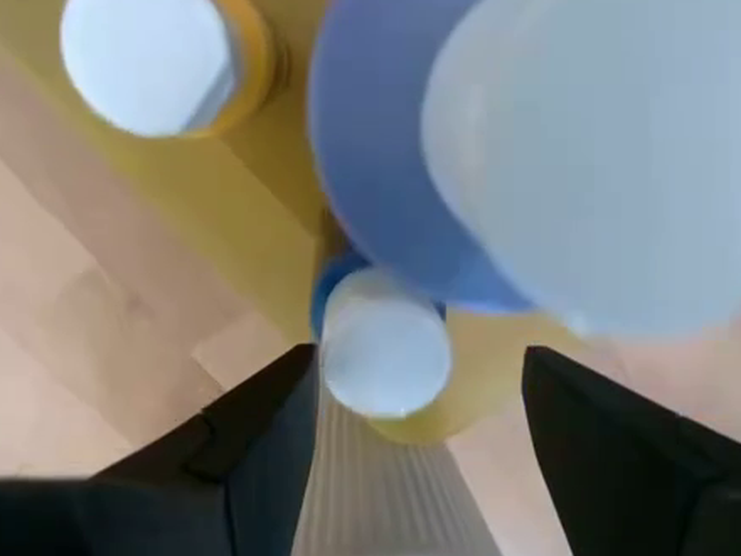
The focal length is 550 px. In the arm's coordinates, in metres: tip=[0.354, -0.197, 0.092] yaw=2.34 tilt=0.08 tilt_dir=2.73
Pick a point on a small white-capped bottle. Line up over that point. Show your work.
Small white-capped bottle: pixel (383, 356)
Going straight down, the gripper lands at: (426, 360)
Error right in the image ≈ -0.009 m
Error up in the image ≈ 0.001 m
Image right, in the arm's axes = (cos(yaw), sin(yaw)) = (cos(2.34), sin(2.34)) = (-0.696, 0.718)
Image up, in the arm's axes = (-sin(yaw), cos(yaw)) = (-0.718, -0.696)
Move = error right · image right + error up · image up = -0.009 · (-0.696, 0.718) + 0.001 · (-0.718, -0.696) = (0.006, -0.007) m
New position = tip + move = (0.354, -0.197) + (0.006, -0.007) = (0.360, -0.204) m
Length of the move = √(0.006² + (-0.007)²) = 0.009 m
Lined up already (within 0.02 m)? 0.009 < 0.02, so yes
